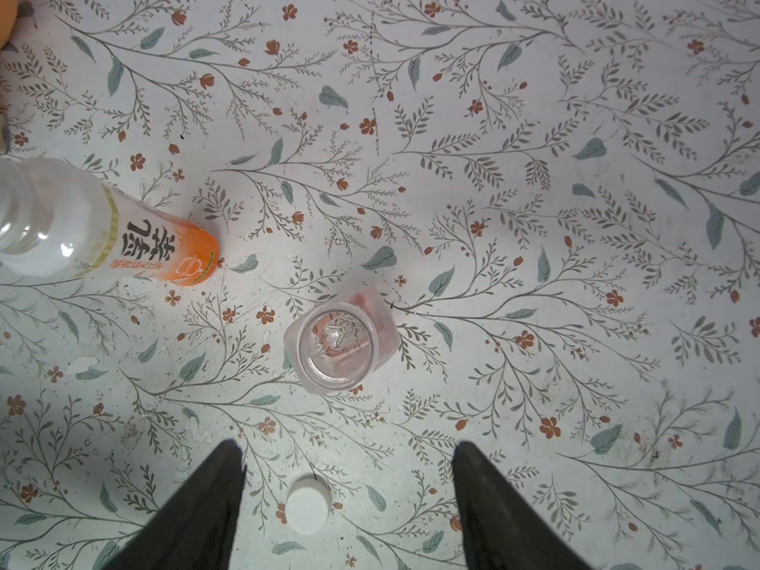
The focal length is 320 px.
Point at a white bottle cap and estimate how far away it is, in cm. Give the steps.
Location: (308, 496)
Opposite edges: (285, 503), (328, 509)
Size in the image = sqrt((328 - 285)^2 + (509 - 503)^2) = 43 px
Physical size: about 3.9 cm
Distance from the camera = focal length * physical size / size in the image = 320 * 3.9 / 43 = 29.0 cm
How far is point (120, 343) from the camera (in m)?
0.312
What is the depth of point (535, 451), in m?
0.291
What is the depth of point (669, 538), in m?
0.281
